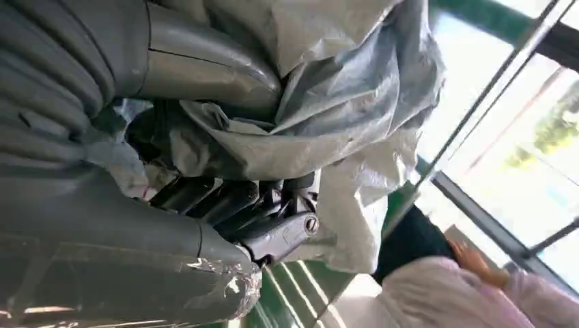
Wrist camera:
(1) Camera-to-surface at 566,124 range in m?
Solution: approximately 2.03 m
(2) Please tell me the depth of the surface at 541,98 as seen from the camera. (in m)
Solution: approximately 2.11 m
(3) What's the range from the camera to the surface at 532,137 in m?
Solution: approximately 2.19 m
